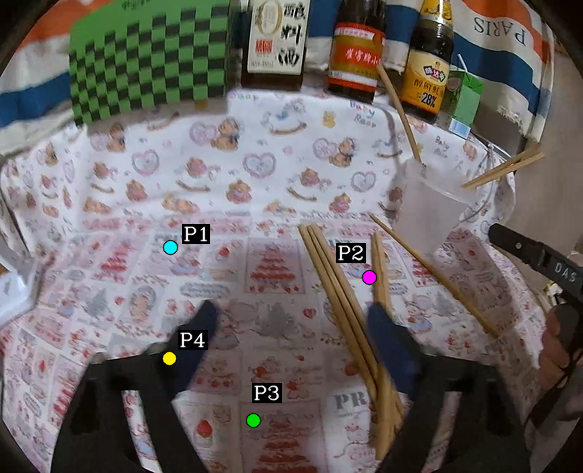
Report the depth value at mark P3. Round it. Looks like 11 cm.
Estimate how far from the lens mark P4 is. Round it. I'd say 6 cm.
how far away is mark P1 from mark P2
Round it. Somewhere around 21 cm.
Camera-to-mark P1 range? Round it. Looks like 22 cm.
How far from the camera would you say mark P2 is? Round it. Somewhere near 21 cm.
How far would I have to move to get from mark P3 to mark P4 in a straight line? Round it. roughly 9 cm
